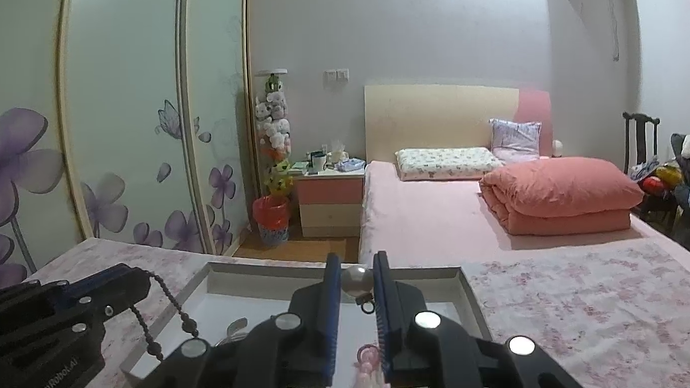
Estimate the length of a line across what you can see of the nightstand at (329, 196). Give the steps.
Physical span ≈ 47.8 cm
Edge pixels: (329, 168), (329, 236)
Span in the image = 236 - 168 = 68 px
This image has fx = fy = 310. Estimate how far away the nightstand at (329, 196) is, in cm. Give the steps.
Distance from the camera = focal length × physical span / span in the image = 310 × 47.8 / 68 = 217.9 cm
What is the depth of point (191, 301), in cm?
32.0
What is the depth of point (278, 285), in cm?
36.4
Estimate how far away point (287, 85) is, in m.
2.21
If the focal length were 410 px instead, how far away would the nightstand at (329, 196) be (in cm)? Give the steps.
Distance from the camera = focal length × physical span / span in the image = 410 × 47.8 / 68 = 288.2 cm
